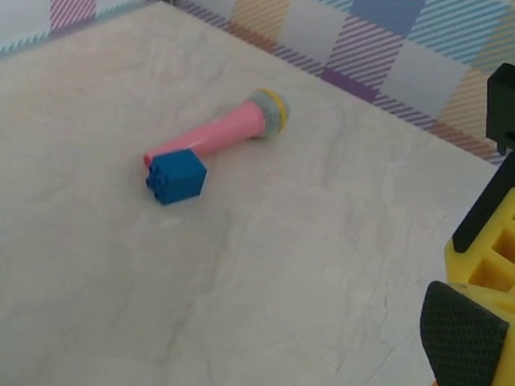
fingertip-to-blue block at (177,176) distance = 30.5 centimeters
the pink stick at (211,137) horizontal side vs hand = Right
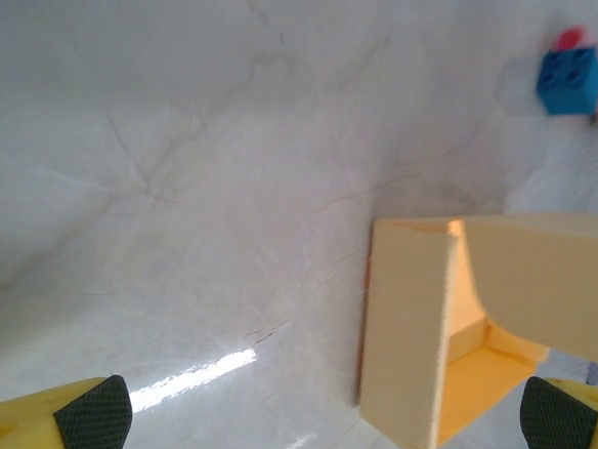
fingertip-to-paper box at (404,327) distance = 9.3 centimeters
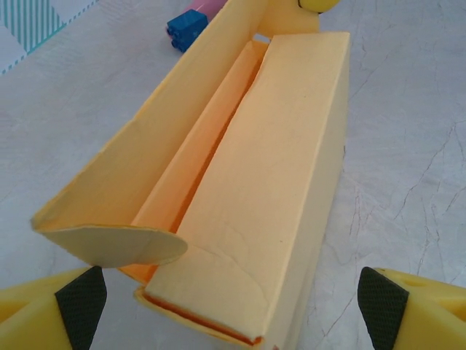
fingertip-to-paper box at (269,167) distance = 4.5 centimeters
